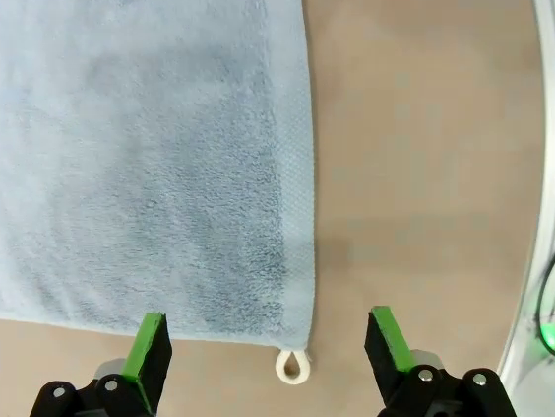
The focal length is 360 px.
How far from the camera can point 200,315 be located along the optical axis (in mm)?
215

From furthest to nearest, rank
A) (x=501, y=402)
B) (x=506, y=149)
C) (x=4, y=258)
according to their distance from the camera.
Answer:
(x=4, y=258) → (x=506, y=149) → (x=501, y=402)

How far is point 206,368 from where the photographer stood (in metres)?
0.23

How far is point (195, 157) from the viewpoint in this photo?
189mm

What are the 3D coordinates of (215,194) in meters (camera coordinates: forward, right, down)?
(0.194, -0.034, -0.008)

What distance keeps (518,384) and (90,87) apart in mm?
573

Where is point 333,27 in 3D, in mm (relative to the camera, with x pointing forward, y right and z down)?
(166, 29, -93)

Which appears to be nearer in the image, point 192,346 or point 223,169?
point 223,169

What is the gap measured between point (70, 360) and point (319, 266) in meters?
0.22

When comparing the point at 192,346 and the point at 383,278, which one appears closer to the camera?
the point at 383,278

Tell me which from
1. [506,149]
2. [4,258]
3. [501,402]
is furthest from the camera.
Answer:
[4,258]

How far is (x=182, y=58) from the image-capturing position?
175 mm

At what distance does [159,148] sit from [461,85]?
0.553 ft

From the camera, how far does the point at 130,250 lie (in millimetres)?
207

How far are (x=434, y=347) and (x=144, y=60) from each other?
25.1 cm

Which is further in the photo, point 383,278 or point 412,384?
point 383,278

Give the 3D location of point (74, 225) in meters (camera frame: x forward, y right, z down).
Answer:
(0.206, -0.132, 0.010)

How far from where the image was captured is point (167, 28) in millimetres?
171

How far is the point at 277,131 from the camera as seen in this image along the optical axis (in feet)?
0.60

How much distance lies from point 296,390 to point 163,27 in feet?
0.80

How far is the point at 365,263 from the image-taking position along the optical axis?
0.20 metres

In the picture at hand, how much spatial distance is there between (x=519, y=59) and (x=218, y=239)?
20.5 centimetres

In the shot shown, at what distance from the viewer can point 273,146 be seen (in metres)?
0.18
